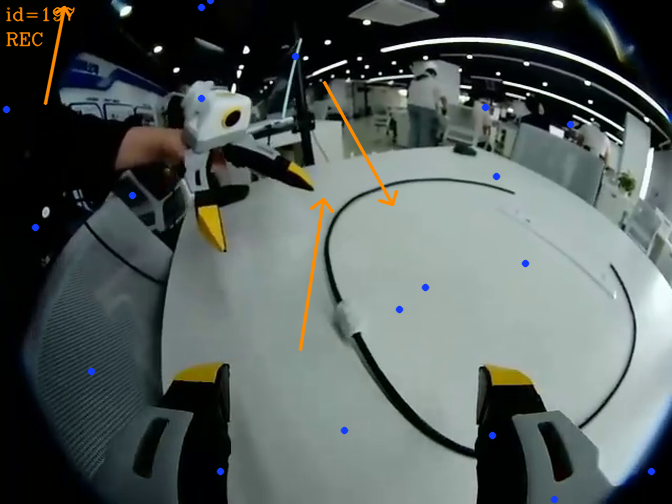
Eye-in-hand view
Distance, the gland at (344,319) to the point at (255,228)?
24.7 centimetres

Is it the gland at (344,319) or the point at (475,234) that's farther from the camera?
the point at (475,234)

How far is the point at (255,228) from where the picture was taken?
35.2 centimetres

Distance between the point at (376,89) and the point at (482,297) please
550.8 centimetres

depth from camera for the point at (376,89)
398.5 centimetres

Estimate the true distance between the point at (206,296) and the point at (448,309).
27.9 centimetres

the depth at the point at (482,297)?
20.9 centimetres

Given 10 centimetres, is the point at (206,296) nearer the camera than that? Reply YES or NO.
NO

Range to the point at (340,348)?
18.3 centimetres

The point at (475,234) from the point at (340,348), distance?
26.2 centimetres

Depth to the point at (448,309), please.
20.4 centimetres

